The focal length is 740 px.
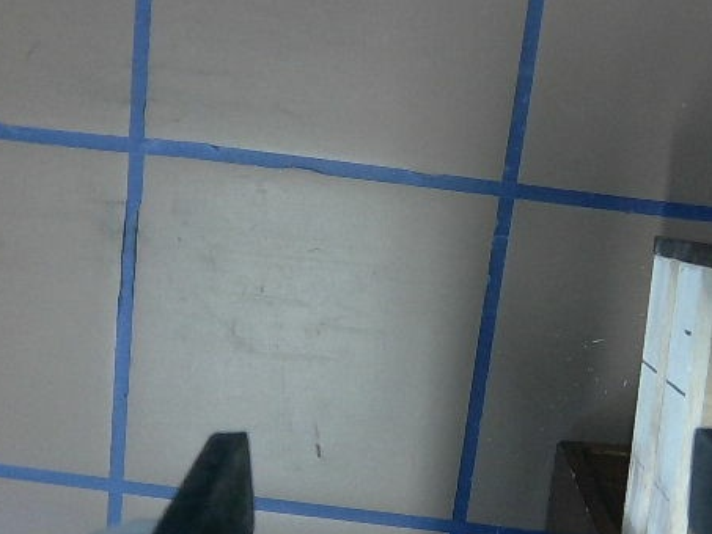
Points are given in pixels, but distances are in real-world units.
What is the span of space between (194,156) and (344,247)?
4.39 inches

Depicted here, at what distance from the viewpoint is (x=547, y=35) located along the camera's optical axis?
44.2 centimetres

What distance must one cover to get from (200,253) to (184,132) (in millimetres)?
78

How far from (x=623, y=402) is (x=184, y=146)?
1.085 feet

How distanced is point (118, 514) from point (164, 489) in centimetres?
3.8

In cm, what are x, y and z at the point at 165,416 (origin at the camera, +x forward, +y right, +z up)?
(50.9, -12.7, -10.1)

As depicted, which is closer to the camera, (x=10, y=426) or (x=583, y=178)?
(x=583, y=178)

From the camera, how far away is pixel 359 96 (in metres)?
0.460

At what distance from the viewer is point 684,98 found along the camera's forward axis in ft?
1.445

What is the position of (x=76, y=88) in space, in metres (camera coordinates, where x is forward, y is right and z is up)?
(0.477, -0.175, 0.112)

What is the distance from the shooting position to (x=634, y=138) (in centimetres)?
44.8

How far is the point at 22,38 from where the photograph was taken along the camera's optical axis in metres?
0.475

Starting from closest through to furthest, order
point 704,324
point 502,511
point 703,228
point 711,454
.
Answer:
point 711,454 < point 704,324 < point 703,228 < point 502,511

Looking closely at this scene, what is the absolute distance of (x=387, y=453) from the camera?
49.8 cm

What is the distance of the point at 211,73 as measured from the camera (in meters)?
0.467

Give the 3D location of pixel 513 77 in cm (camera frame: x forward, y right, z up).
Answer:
(44.9, 9.7, 11.8)

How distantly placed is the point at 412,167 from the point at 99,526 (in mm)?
330

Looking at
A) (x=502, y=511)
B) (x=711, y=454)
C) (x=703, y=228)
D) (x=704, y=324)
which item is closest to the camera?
(x=711, y=454)

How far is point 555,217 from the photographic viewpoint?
46.1cm

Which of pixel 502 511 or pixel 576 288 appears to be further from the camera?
pixel 502 511

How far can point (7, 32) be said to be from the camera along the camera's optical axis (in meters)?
0.475

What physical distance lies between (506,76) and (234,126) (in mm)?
173

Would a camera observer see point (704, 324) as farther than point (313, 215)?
No
